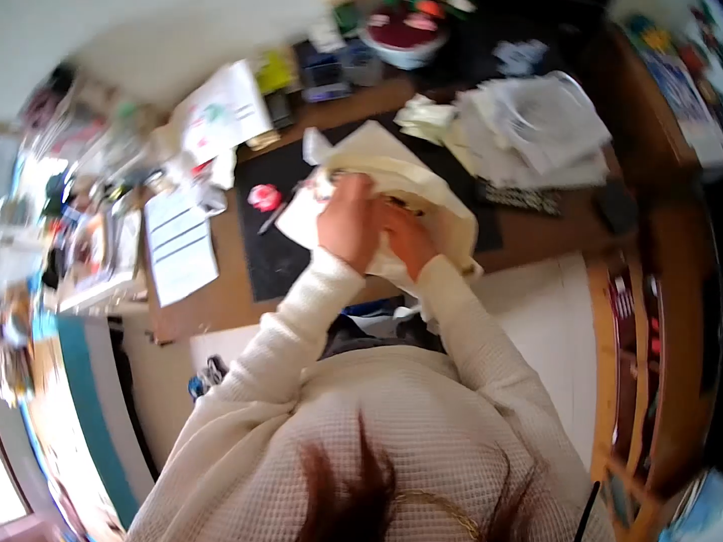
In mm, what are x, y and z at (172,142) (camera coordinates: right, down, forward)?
(-453, -319, 602)

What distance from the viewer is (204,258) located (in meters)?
0.633

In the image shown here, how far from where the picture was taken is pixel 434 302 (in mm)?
415

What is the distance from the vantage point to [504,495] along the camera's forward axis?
152mm

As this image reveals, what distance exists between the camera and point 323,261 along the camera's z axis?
331 mm

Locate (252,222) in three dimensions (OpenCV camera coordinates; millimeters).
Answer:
(-225, -102, 611)

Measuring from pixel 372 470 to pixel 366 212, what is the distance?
23.9cm

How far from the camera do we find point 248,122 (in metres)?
0.562

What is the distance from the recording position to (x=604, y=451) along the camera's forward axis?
0.901 meters

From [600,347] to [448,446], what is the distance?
130.4cm

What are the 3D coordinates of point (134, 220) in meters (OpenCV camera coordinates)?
(-0.621, -0.148, 0.673)

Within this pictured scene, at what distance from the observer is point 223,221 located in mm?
628

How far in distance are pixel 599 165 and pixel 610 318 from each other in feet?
2.732

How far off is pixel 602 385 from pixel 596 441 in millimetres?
276

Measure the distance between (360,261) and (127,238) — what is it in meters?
0.734

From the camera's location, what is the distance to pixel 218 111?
56.0 centimetres

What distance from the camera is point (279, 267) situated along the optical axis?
0.583m

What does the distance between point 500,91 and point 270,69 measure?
0.485 meters
